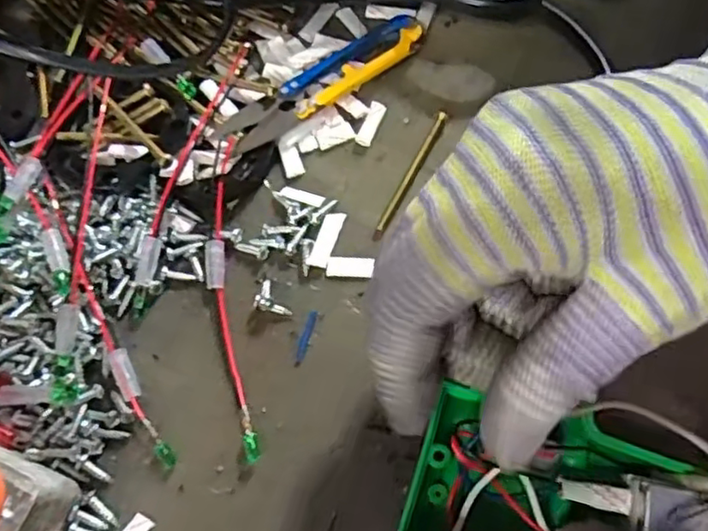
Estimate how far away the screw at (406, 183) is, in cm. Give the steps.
Edges: (446, 113), (374, 240)
Real span ≈ 5.8 cm
Span in pixels = √((446 − 374)² + (240 − 113)²) = 146 px
Focal length ≈ 660 px
Depth = focal length × real span / span in pixels = 660 × 5.8 / 146 = 26.2 cm
